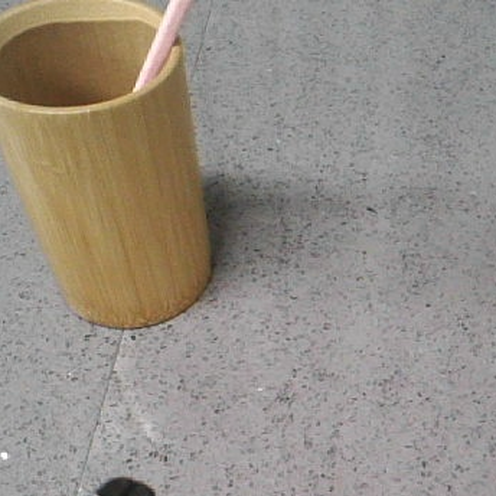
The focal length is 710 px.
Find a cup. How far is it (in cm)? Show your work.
Position in the image: (100, 157)
Edge pixels: (18, 195), (191, 118)
Apparent size = sqrt((191 - 18)^2 + (195 - 118)^2) = 189 px
Physical size: about 7.8 cm
Depth = focal length * physical size / apparent size = 710 * 7.8 / 189 = 29.3 cm
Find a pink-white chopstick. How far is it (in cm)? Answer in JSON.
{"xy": [155, 58], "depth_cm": 27.6}
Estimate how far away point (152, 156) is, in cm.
28.1
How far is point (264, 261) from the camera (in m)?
0.387
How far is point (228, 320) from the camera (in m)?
0.363
